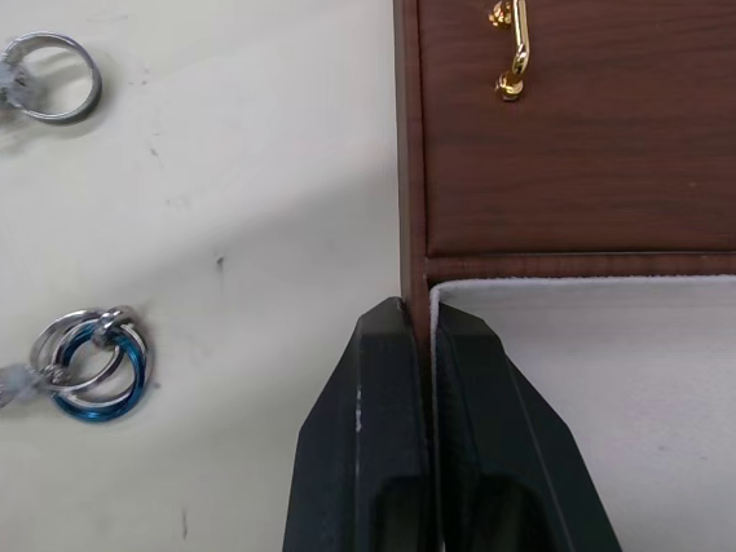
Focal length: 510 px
Q: Would you say the point at (525, 383) or the point at (13, 138) is farther from the camera?
A: The point at (13, 138)
Q: The point at (371, 383) is how far from the camera? (Unit: millimeters)
A: 69 millimetres
Q: Which is at less depth: the point at (633, 279) or the point at (132, 424)?
A: The point at (633, 279)
Q: Depth of the point at (91, 39) from the viewer? (Unit: millimeters)
A: 140 millimetres
Q: I'd like the distance from the camera to the point at (524, 255). (Unit: millimeters)
A: 87 millimetres
Q: How far from the point at (13, 138) is the point at (371, 383)? (Unit: millimeters)
A: 123 millimetres
